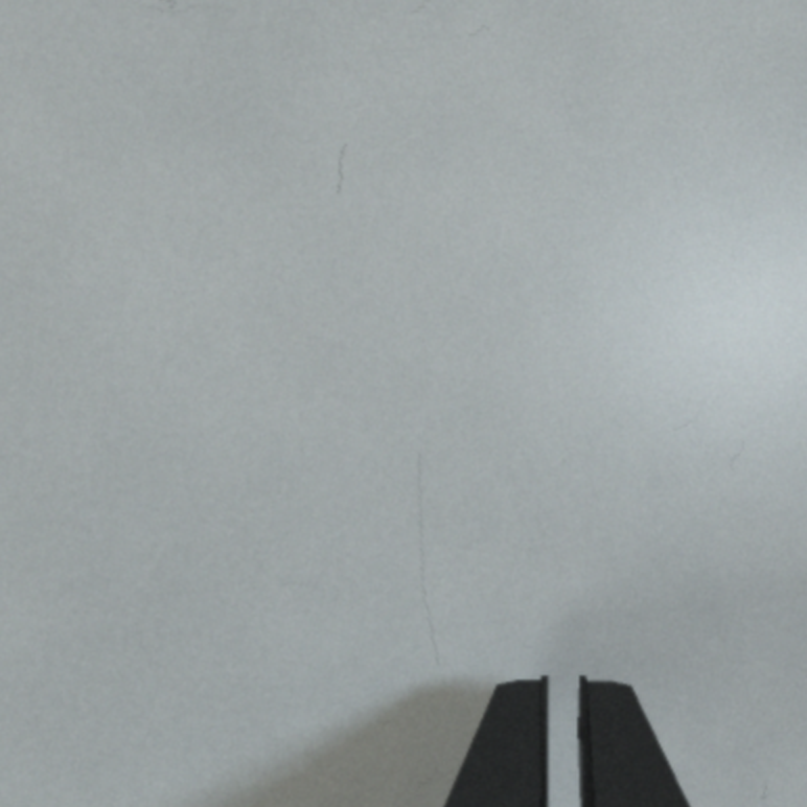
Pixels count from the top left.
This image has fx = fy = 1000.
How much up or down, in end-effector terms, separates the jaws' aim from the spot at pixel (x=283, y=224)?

Up 5.3 cm.

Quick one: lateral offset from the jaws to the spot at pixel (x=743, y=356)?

Right 2.6 cm.

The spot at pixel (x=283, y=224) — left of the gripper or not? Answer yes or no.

Yes.

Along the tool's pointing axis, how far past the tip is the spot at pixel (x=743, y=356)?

Roughly 3.9 cm.

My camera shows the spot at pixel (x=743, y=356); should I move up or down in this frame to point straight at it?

Up.

